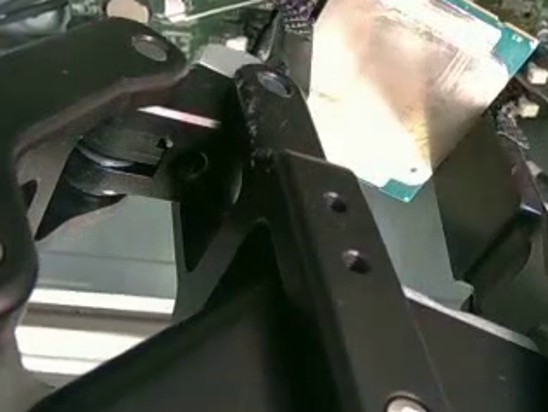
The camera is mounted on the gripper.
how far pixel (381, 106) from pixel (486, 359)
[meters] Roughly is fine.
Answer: 0.07
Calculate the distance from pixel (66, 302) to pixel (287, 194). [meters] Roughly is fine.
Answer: 0.18
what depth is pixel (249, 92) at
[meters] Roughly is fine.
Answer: 0.11
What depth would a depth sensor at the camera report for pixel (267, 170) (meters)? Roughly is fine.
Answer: 0.09
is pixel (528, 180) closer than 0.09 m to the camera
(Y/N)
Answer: N
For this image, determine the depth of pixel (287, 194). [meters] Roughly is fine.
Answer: 0.09
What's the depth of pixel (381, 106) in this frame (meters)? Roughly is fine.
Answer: 0.15
